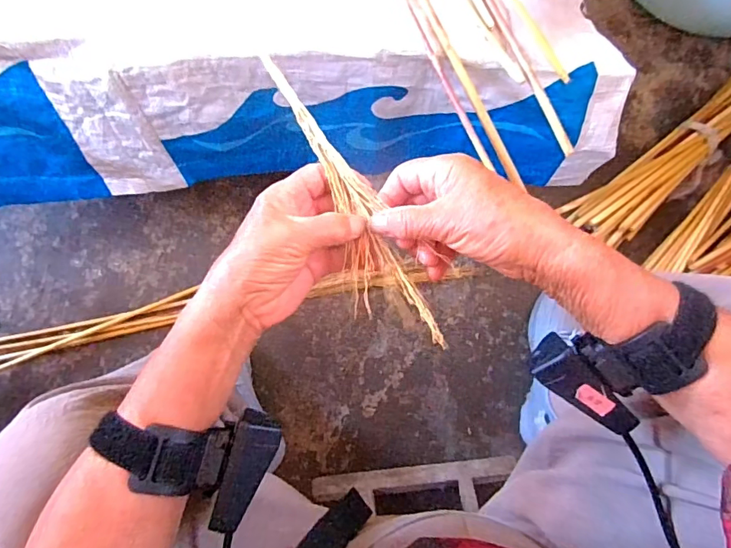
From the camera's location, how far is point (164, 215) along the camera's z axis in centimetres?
73.1

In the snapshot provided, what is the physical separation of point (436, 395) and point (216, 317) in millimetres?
477

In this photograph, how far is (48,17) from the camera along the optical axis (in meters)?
0.447

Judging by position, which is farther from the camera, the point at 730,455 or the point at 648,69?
the point at 648,69

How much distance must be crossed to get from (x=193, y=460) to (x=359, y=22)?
0.405 meters

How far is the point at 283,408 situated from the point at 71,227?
43.1 centimetres

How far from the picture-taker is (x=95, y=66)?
0.466m

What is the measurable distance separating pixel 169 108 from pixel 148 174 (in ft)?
0.395

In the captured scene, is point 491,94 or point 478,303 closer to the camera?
point 491,94

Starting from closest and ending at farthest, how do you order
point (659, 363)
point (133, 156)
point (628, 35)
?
point (659, 363), point (133, 156), point (628, 35)

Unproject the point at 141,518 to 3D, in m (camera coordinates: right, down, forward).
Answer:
(-0.122, 0.134, 0.258)

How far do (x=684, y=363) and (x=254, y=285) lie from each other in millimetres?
240

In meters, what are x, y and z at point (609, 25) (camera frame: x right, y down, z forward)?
(0.390, -0.398, 0.753)

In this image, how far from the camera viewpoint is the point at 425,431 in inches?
26.65

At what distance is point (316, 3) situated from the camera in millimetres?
458

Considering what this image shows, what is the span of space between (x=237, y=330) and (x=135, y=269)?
0.516 metres

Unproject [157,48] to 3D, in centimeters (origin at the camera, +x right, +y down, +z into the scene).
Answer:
(-20.1, -21.7, 45.3)

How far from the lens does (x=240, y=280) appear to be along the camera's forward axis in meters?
0.274

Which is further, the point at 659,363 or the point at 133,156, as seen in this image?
the point at 133,156

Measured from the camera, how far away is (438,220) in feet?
0.909

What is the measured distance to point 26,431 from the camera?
303mm

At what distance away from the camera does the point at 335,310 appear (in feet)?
2.337

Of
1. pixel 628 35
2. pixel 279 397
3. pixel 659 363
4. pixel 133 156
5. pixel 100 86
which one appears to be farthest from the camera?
pixel 628 35
